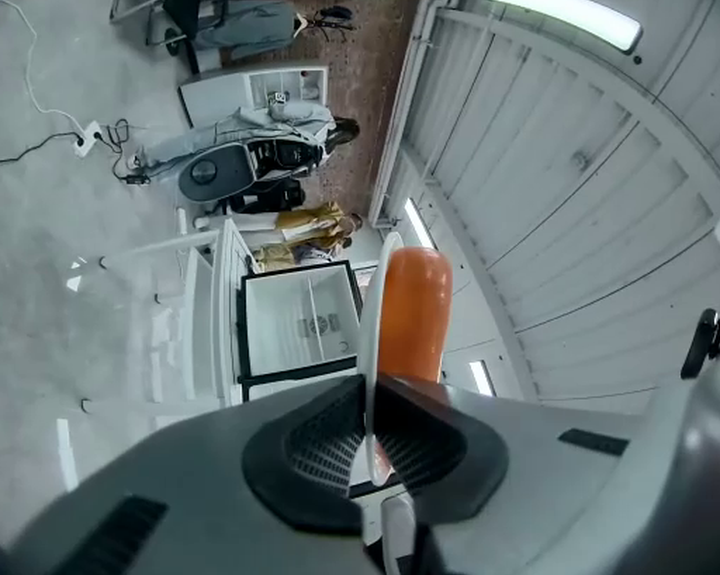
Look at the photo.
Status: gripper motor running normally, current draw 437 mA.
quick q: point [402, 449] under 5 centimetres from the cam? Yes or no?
No
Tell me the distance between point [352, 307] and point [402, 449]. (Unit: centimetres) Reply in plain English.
I get 75.2 centimetres.
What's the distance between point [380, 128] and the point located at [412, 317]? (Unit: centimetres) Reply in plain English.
346.7 centimetres or so.
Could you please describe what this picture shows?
A gripper holds a white, plate-like item with a rounded orange object beside it, in a bright room with a few people and some equipment in the background.
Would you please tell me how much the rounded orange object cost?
I can't tell its price from the photo.
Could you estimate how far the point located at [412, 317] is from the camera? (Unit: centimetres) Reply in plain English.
It's roughly 11.7 centimetres from the lens.
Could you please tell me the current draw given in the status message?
The reported current draw is 437 mA.
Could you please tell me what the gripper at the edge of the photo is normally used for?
Grasping and holding objects.
